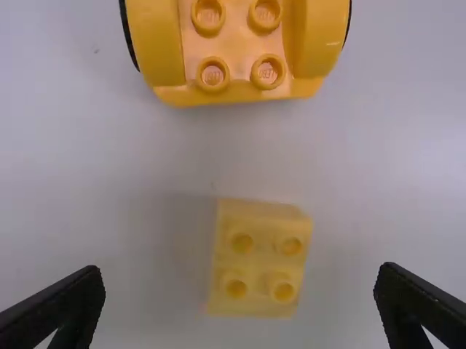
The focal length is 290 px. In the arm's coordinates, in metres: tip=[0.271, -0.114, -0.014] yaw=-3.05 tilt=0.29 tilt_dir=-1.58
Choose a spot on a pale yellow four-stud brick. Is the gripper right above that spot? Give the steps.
Pale yellow four-stud brick: at (258, 259)
Spot straight below the gripper: (240, 279)
Error right in the image ~ 0.007 m
Error up in the image ~ 0.006 m
Image right, in the arm's axes = (cos(yaw), sin(yaw)) = (cos(-3.05), sin(-3.05)) = (-0.996, -0.091)
Image up, in the arm's axes = (-sin(yaw), cos(yaw)) = (0.091, -0.996)
Move = error right * image right + error up * image up = 0.007 * (-0.996, -0.091) + 0.006 * (0.091, -0.996) = (-0.006, -0.007) m
Target = tip + move = (0.271, -0.114) + (-0.006, -0.007) = (0.265, -0.121) m
Distance to move = sqrt((-0.006)**2 + (-0.007)**2) = 0.009 m
Lined up (within 0.02 m)? 0.009 < 0.02, so yes
